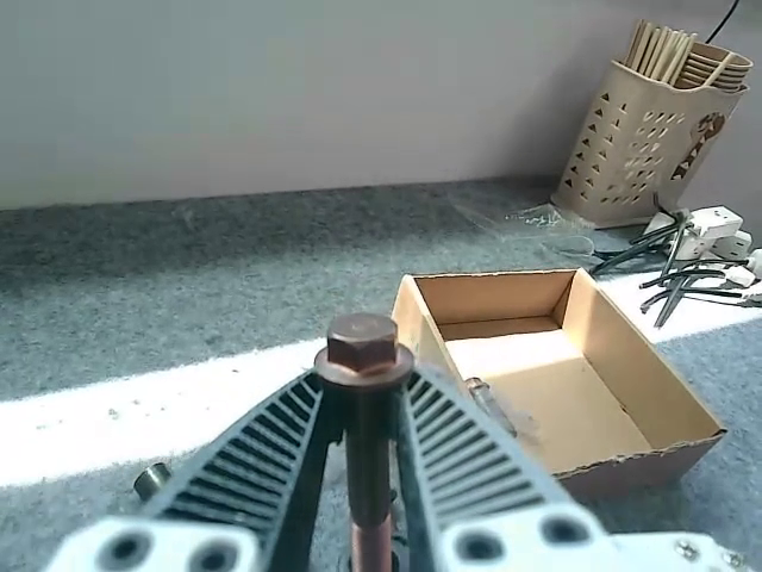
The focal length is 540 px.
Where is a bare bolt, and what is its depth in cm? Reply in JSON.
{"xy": [361, 339], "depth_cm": 10.4}
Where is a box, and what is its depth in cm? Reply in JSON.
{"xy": [620, 426], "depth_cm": 36.3}
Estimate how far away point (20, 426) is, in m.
0.281
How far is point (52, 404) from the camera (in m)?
0.295
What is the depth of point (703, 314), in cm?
49.4
